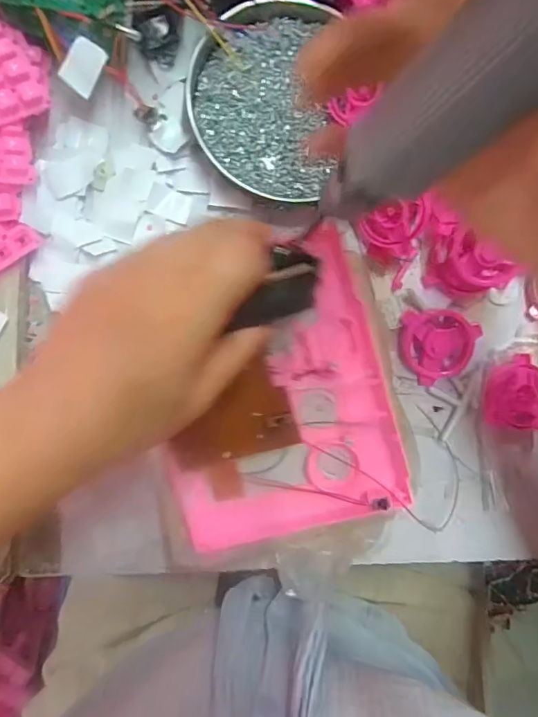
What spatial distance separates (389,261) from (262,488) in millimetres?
183

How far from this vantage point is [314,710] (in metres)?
0.225

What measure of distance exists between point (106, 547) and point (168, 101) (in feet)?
1.018

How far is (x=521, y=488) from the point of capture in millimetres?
346

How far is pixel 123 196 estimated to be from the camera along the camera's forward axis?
1.066ft

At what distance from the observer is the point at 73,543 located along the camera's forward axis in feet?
1.046

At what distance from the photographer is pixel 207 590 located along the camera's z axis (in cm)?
37.8

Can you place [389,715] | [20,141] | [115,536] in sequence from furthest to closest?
[115,536] > [20,141] > [389,715]

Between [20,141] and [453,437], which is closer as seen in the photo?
[20,141]

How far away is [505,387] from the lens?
338 millimetres

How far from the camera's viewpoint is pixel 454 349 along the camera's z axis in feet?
1.109

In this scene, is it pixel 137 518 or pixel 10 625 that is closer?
pixel 137 518

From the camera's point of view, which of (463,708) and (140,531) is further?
(140,531)

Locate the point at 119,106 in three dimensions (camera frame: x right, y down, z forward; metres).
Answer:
(-0.103, -0.174, 0.330)

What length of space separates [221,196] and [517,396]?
9.85 inches

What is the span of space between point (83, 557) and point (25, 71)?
0.309 metres

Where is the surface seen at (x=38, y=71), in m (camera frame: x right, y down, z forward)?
(-0.147, -0.183, 0.305)

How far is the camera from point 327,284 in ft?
0.861

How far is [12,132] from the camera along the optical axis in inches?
11.71

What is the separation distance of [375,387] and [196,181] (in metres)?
0.189

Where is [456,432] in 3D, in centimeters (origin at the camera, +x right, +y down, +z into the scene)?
(13.6, 5.4, 34.7)

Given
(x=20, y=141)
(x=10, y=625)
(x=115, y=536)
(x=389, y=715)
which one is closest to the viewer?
(x=389, y=715)

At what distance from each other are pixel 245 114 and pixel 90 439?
0.822ft
